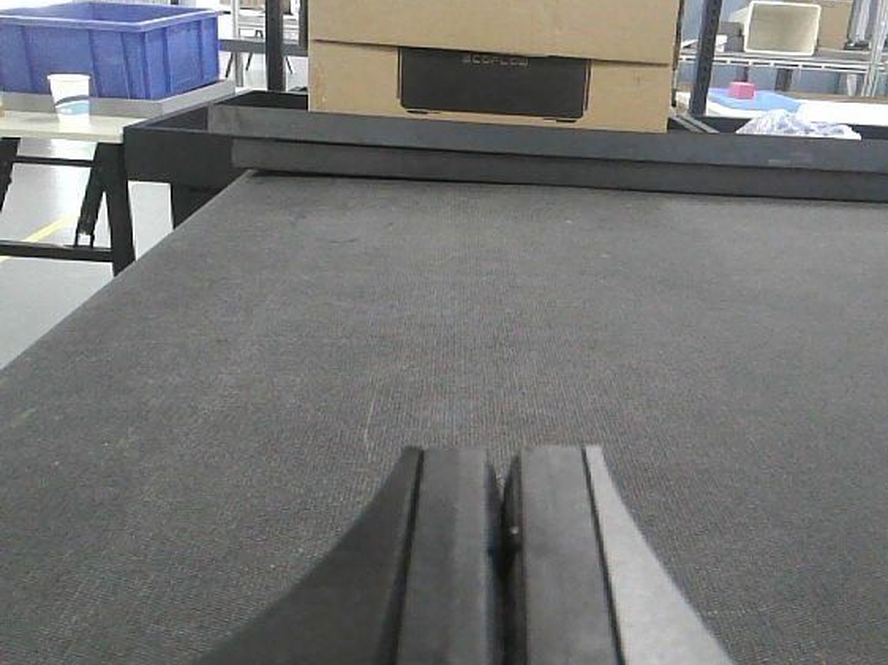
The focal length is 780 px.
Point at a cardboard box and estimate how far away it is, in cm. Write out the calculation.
Pixel: (492, 35)
Endpoints: (308, 20), (677, 45)
Span in pixels = √((677 - 308)² + (45 - 20)²) = 370 px
Real span ≈ 45.0 cm
Depth = focal length · real span / span in pixels = 780 · 45.0 / 370 = 94.9 cm
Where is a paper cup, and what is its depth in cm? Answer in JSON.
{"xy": [68, 92], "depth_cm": 136.4}
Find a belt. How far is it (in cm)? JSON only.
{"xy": [632, 294], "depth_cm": 64.0}
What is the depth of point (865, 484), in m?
0.400
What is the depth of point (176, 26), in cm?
155.9
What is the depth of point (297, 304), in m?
0.585
